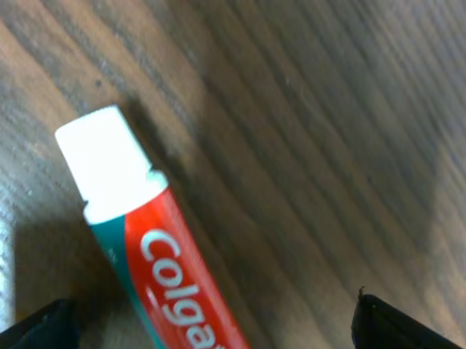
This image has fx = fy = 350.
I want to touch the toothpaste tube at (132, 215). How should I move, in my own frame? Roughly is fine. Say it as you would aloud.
left: sixteen millimetres; up: thirty-two millimetres; back: one millimetre
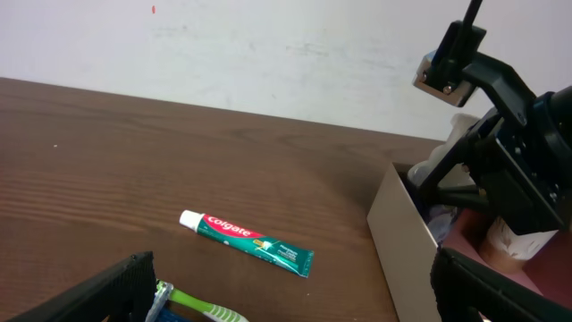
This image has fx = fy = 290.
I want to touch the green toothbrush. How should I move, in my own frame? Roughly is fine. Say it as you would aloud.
left: seventy-two millimetres; down: one hundred forty-one millimetres; forward: ninety-two millimetres
